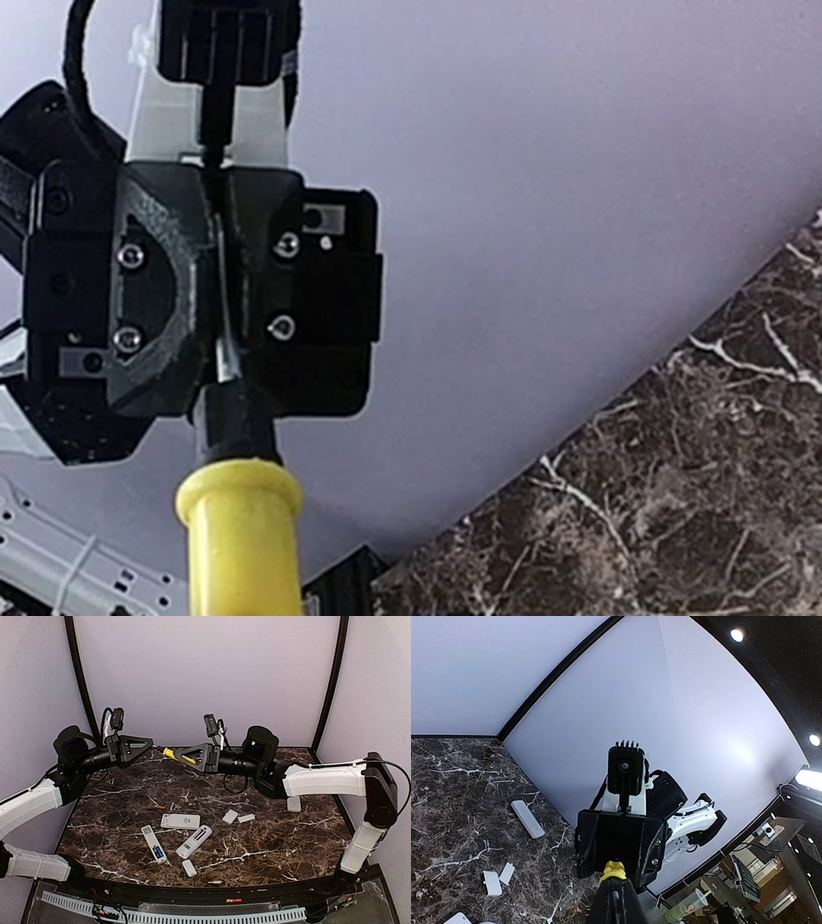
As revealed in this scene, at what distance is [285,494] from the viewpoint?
4.37 inches

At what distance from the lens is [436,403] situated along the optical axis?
0.683m

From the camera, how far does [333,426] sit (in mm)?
679

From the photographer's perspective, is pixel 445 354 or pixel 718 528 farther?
pixel 445 354

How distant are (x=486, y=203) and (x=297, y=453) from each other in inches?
10.80

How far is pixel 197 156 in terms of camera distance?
216mm

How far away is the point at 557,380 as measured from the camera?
27.13 inches

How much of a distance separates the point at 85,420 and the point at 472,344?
397mm

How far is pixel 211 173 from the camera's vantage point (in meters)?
0.208

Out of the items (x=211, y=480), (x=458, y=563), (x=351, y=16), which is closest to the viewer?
(x=211, y=480)

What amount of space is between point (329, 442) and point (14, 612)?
33.34 inches

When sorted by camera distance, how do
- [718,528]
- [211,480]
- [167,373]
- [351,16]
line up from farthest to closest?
[351,16], [718,528], [167,373], [211,480]

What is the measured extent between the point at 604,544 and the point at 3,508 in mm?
414

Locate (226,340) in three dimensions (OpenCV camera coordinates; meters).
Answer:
(-0.033, 0.006, 0.136)

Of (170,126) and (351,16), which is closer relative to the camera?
(170,126)

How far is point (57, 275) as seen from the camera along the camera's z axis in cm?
20.5

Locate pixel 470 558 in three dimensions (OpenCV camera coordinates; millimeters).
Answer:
(52, 203, 616)

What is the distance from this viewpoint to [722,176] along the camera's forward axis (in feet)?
2.137

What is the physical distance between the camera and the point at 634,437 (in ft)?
1.957

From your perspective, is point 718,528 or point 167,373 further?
point 718,528

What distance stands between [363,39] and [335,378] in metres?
0.424

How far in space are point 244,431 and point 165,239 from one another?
0.062m

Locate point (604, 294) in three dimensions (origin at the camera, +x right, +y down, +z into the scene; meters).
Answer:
(0.169, -0.011, 0.669)
